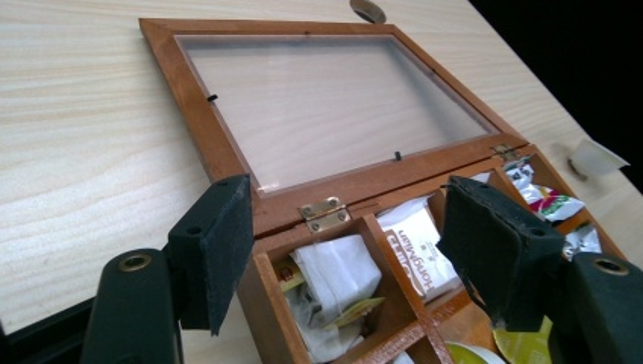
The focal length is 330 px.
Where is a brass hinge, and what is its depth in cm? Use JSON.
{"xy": [325, 214], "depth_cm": 16.4}
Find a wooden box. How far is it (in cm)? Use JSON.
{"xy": [325, 109], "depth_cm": 27.7}
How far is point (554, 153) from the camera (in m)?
0.391
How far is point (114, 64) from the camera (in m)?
0.222
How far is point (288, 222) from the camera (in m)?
0.156
